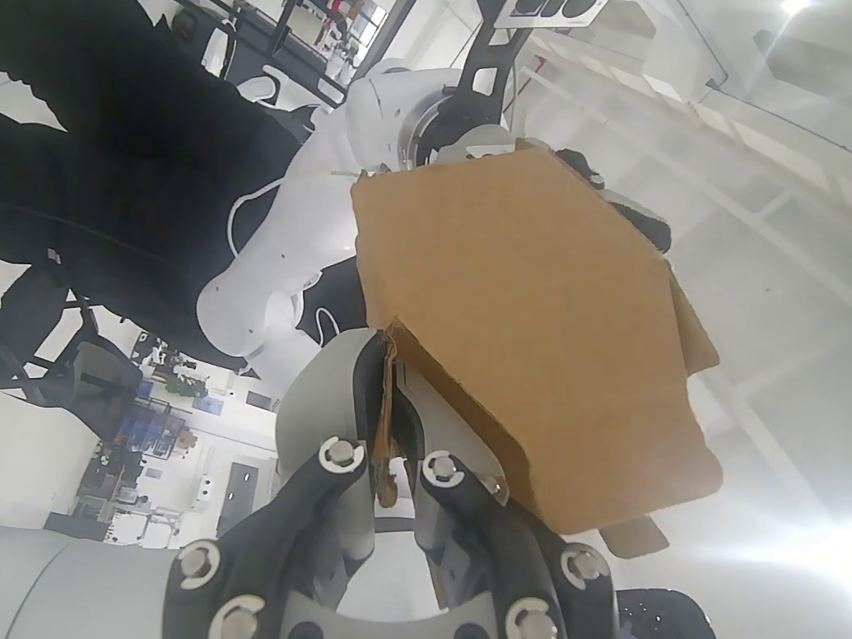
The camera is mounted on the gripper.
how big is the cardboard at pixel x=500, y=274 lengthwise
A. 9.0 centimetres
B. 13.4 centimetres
B
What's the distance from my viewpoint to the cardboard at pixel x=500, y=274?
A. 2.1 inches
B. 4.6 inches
B
